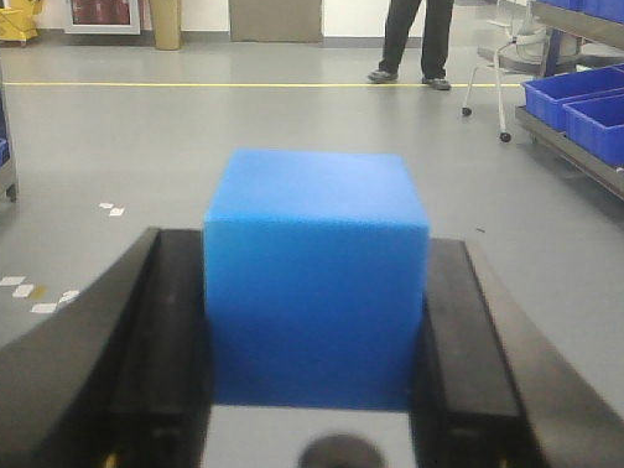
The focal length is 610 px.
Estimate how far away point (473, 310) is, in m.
0.093
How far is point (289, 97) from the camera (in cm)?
377.3
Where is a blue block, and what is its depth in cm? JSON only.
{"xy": [317, 235], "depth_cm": 8.7}
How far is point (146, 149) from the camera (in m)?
2.943
